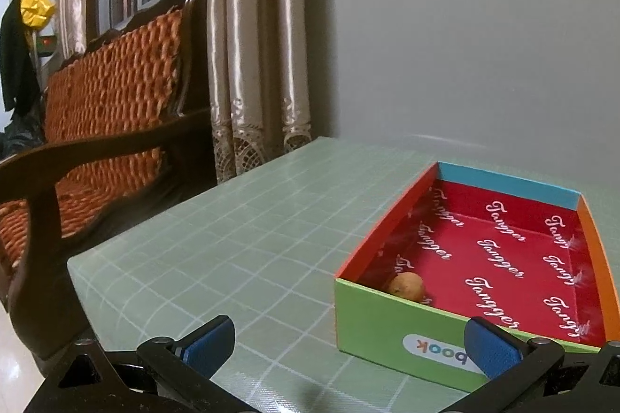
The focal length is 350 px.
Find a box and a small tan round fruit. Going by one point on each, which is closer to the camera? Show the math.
Box: pixel (508, 250), depth ≈ 31.5 cm
Small tan round fruit: pixel (406, 286), depth ≈ 23.4 cm
Comparison: 23.4 < 31.5
Answer: small tan round fruit
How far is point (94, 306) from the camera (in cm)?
26.2
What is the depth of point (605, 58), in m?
0.413
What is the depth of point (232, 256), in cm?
30.8
